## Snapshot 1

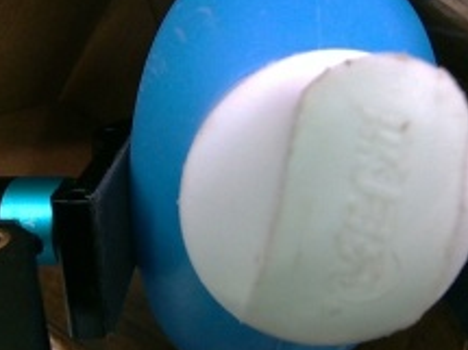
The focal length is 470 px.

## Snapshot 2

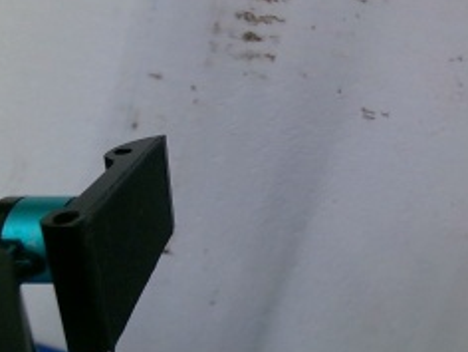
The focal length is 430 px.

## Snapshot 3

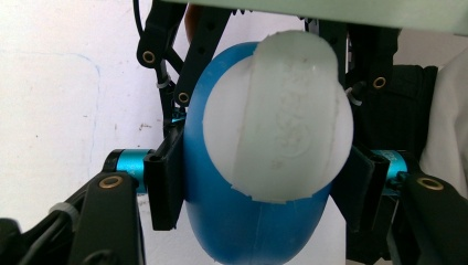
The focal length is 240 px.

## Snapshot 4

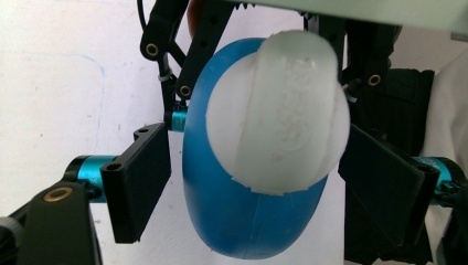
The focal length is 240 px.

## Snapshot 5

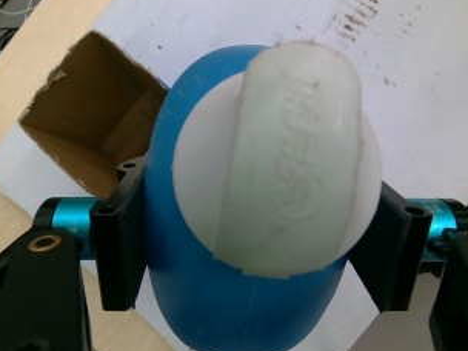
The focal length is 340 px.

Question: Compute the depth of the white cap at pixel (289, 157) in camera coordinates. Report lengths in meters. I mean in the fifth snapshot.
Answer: About 0.062 m

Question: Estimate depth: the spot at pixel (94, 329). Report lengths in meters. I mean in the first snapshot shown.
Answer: About 0.084 m

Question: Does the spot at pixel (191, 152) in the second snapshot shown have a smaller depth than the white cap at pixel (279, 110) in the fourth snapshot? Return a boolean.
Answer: False

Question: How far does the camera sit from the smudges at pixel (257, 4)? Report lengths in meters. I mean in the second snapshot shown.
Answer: About 0.244 m

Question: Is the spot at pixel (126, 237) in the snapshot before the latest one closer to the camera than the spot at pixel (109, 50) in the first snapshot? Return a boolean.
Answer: True

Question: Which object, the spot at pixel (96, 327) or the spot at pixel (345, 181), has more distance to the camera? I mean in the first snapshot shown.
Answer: The spot at pixel (96, 327)

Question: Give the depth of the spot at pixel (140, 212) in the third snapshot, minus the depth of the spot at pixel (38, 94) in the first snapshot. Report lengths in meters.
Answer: 0.076 m

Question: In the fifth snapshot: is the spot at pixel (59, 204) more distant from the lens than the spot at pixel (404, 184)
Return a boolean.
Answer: False

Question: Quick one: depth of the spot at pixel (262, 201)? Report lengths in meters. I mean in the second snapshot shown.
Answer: About 0.260 m

